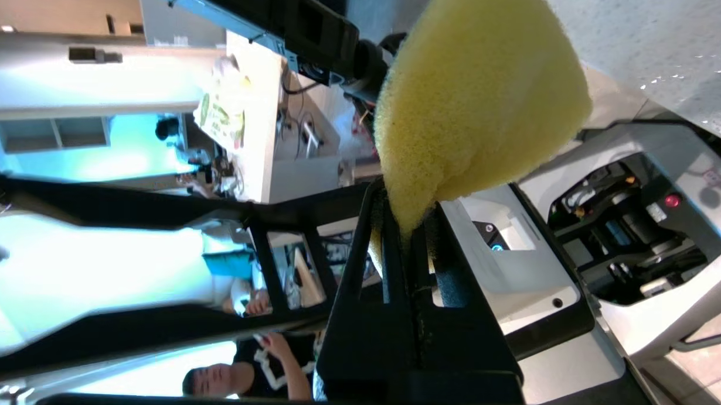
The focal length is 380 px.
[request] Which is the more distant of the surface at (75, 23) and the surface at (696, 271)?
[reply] the surface at (75, 23)
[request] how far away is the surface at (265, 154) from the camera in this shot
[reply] 4.8ft
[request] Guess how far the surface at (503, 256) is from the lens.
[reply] 1.1ft
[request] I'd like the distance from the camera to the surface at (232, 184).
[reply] 6.3ft
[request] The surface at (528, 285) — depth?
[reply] 1.1ft
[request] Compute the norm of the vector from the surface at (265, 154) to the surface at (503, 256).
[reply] 4.1ft
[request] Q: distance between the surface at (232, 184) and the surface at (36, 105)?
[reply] 5.7ft
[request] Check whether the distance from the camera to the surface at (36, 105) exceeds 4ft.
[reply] yes
